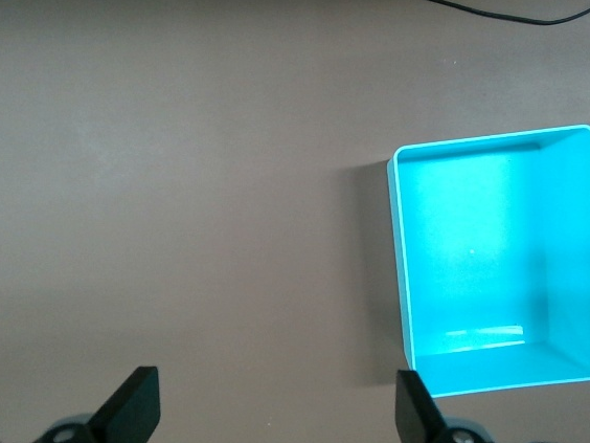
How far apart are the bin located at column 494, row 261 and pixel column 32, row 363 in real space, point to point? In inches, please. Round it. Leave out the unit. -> 29
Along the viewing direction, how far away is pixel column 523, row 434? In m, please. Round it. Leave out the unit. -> 0.62
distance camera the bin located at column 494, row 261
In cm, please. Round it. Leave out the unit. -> 59
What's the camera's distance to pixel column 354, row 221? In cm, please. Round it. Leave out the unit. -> 59
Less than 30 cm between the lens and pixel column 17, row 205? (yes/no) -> no
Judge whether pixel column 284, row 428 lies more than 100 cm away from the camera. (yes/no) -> no
